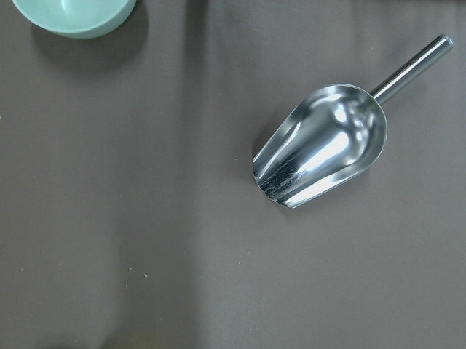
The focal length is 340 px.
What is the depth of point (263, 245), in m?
0.38
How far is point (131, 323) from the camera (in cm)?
37.9
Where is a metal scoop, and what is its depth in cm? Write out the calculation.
Location: (330, 138)
Opposite edges: (338, 84), (379, 154)
Size in the image = √((379 - 338)² + (154 - 84)²) = 81 px
Real size ≈ 8.4 cm
Depth = focal length · real size / size in the image = 340 · 8.4 / 81 = 35.3 cm
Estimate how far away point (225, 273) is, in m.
0.38
